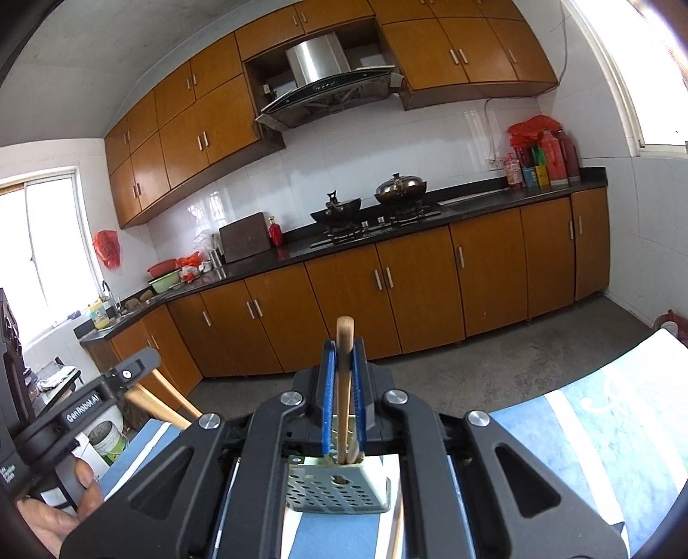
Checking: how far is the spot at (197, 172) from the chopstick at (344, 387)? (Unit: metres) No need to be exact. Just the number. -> 1.86
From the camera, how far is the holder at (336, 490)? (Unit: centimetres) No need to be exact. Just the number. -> 21
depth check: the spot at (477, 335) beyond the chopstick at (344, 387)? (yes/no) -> yes
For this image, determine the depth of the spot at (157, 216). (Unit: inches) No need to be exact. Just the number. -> 81
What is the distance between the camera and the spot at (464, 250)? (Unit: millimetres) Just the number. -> 1226
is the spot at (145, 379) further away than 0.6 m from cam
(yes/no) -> yes
